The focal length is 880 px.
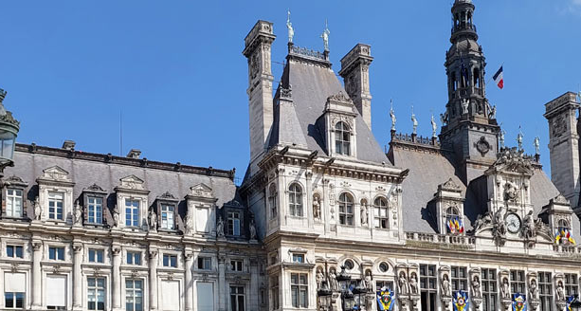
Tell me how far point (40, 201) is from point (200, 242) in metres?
10.1

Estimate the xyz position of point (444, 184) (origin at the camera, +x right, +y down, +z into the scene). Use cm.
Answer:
(1122, 210, 6361)

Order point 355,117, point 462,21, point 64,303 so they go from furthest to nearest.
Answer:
point 462,21 → point 355,117 → point 64,303

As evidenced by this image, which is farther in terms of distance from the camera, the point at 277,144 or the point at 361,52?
the point at 361,52

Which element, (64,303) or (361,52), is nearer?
(64,303)

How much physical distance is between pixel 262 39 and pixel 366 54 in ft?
33.3

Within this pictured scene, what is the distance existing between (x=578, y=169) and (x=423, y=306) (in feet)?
79.4

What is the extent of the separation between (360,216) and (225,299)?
1065cm

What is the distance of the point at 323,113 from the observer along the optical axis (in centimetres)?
6058

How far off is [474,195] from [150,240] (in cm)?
2618

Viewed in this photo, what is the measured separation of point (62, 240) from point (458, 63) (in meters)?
37.6

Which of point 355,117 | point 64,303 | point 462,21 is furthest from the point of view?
point 462,21

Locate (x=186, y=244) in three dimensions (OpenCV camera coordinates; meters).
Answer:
(-6.57, 5.61, 55.63)

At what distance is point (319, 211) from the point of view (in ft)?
188

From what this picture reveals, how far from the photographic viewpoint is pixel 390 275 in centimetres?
5869

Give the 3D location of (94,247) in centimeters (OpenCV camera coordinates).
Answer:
(-1179, 558, 5330)

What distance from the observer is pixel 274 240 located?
182 ft

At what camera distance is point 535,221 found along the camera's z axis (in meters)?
66.1

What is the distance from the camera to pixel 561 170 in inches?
3021

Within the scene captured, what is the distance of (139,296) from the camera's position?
2130 inches

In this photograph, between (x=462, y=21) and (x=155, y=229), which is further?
(x=462, y=21)

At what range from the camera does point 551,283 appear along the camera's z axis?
65.0m

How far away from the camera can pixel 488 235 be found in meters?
63.7
